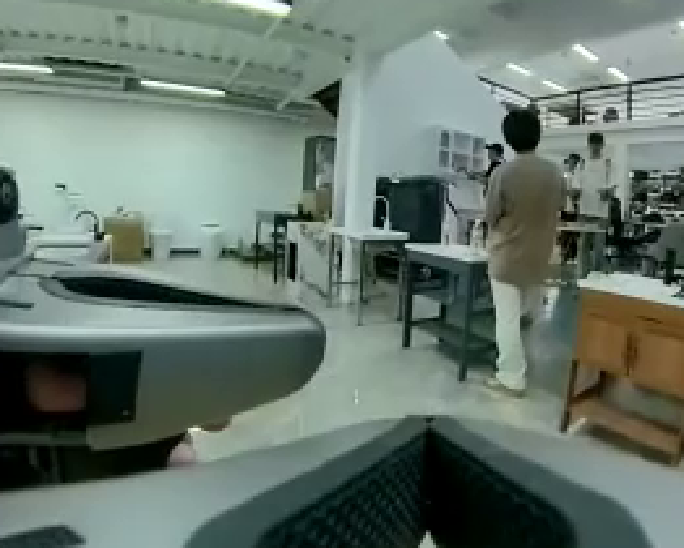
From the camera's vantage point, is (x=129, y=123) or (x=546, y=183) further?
(x=129, y=123)

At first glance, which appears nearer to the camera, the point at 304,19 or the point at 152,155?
the point at 304,19

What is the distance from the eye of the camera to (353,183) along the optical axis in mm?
3964

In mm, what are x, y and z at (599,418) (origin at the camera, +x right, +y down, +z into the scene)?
(1181, 731, 1608)

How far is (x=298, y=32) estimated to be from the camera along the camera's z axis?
149.07 inches

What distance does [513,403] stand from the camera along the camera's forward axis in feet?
6.83

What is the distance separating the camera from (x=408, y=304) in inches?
114.28

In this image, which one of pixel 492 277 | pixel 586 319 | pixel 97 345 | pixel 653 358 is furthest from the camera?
pixel 492 277

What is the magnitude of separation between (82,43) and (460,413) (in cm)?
578.8

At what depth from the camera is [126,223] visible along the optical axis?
588.2 centimetres

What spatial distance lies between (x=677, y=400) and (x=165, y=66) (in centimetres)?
599.1

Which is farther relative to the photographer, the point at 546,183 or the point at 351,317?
the point at 351,317

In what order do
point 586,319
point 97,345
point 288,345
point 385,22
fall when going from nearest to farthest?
1. point 97,345
2. point 288,345
3. point 586,319
4. point 385,22

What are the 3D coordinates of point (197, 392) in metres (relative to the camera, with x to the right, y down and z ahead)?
(-0.039, 0.032, 0.108)

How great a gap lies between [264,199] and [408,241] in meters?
3.07

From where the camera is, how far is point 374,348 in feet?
9.79

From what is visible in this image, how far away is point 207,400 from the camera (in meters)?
0.11

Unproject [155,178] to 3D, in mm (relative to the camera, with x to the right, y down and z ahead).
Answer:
(-2830, -1353, 5779)

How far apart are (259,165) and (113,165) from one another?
7.170ft

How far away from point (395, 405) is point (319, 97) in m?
4.45

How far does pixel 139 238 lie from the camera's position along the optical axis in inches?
238.26

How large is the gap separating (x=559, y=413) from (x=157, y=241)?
19.170 feet

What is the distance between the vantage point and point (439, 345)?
9.752ft
